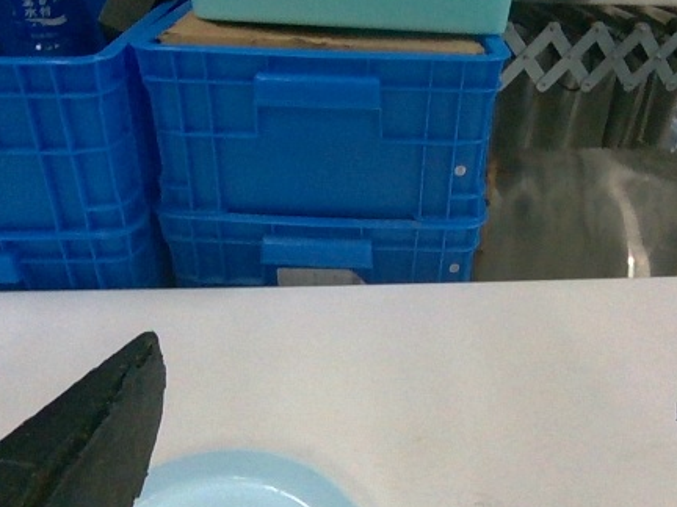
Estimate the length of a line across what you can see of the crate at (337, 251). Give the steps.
Physical span: about 29.4 cm
Opposite edges: (170, 247), (472, 256)
Apparent span = sqrt((472 - 170)^2 + (256 - 247)^2) = 302 px
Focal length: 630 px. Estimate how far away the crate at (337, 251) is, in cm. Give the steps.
Depth = focal length * physical span / apparent span = 630 * 29.4 / 302 = 61.3 cm
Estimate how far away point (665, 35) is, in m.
1.492
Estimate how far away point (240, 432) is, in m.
0.432
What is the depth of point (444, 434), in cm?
43.6
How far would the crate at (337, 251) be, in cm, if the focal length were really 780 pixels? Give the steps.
Depth = focal length * physical span / apparent span = 780 * 29.4 / 302 = 75.9 cm
